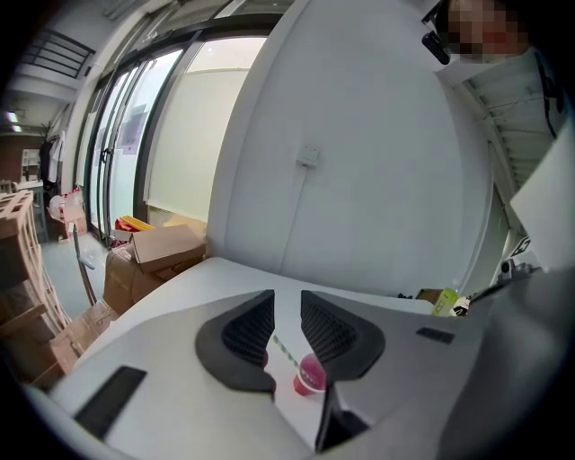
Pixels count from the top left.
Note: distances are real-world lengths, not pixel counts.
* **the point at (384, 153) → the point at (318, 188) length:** 15 inches
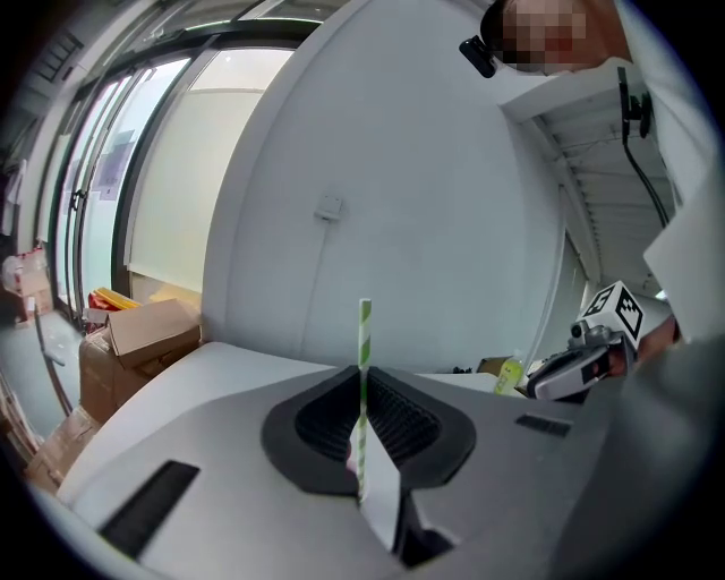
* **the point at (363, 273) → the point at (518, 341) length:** 53 inches
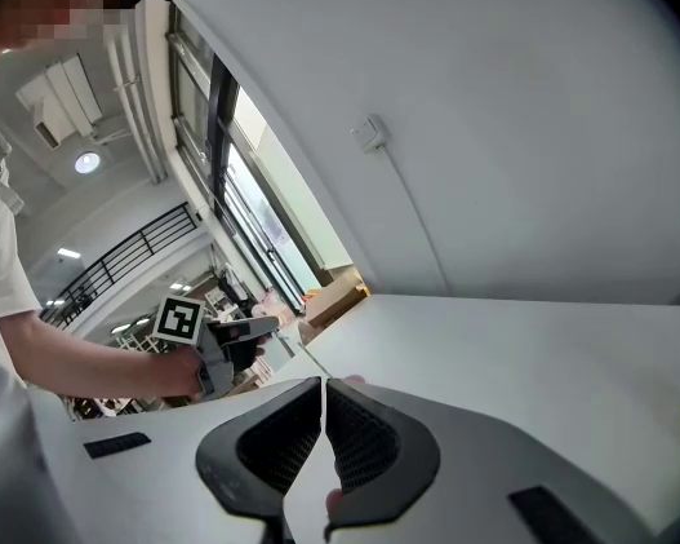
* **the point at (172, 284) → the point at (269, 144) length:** 203 inches
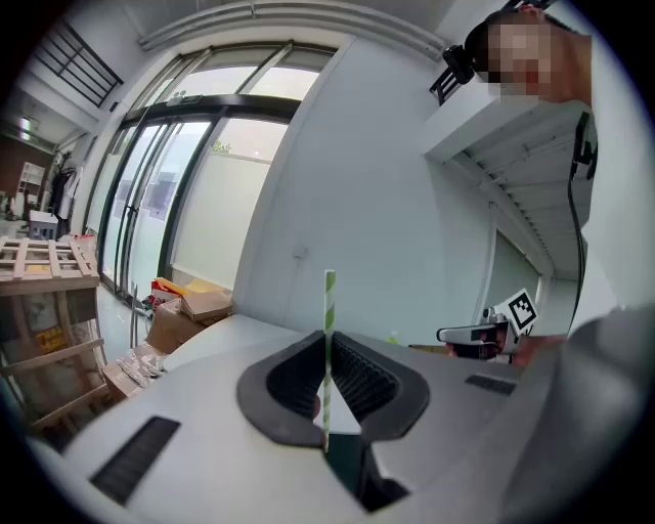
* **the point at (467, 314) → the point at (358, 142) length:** 75 inches
